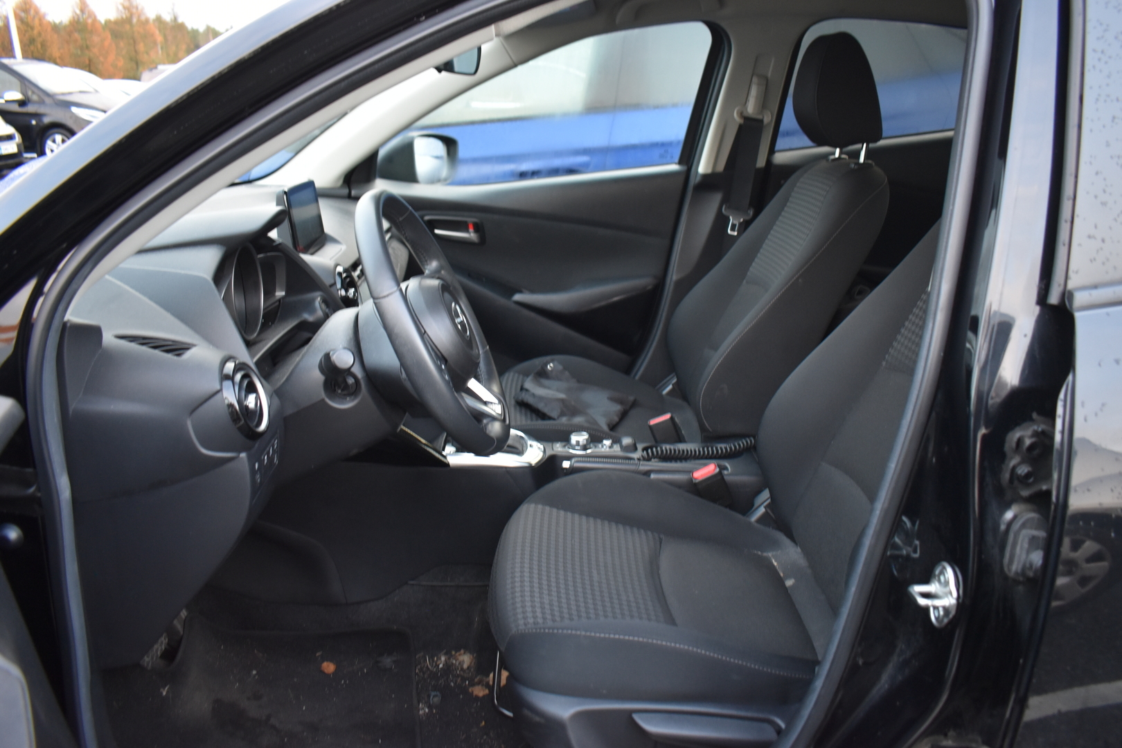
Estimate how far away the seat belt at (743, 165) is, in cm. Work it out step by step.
Opposite edges: (757, 74), (738, 234)
Physical size ≈ 38.0 cm
Size in the image = sqrt((757 - 738)^2 + (234 - 74)^2) = 161 px
Focal length ≈ 840 px
Distance from the camera = focal length * physical size / size in the image = 840 * 38.0 / 161 = 198.3 cm
